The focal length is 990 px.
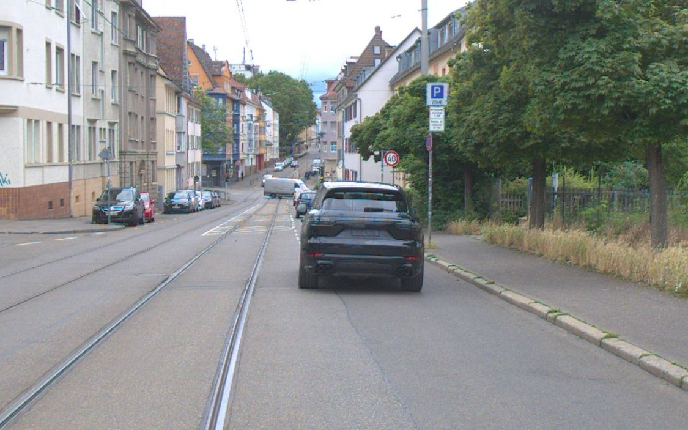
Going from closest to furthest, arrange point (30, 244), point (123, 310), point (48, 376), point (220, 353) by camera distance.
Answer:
1. point (48, 376)
2. point (220, 353)
3. point (123, 310)
4. point (30, 244)

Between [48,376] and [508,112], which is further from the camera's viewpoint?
[508,112]

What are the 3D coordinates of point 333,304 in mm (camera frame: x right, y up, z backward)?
(-138, -1179, -13648)

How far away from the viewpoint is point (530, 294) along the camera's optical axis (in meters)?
14.6

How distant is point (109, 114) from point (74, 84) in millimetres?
8682

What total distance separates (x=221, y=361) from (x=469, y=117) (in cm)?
1535

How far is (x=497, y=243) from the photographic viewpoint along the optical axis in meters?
26.6

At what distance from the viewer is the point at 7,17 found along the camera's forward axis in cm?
3779

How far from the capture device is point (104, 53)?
56.9 metres

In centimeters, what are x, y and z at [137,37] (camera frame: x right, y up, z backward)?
(-1516, 1250, -7274)

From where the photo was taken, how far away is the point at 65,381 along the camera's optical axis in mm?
8095

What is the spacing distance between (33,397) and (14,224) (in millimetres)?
32250

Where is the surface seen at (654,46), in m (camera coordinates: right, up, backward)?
(4.94, 2.56, -15.55)

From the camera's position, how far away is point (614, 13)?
15.2m

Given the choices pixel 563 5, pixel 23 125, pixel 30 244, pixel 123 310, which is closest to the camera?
pixel 123 310

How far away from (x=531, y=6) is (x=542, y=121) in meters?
1.83

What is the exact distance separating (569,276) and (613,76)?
378cm

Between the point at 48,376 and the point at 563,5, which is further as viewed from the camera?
the point at 563,5

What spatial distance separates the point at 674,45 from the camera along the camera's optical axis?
1605 centimetres

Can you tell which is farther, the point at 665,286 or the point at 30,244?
the point at 30,244

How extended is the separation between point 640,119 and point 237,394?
9.85m

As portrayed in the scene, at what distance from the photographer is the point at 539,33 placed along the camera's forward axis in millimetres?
17510

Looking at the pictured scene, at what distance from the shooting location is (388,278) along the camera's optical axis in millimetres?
14947
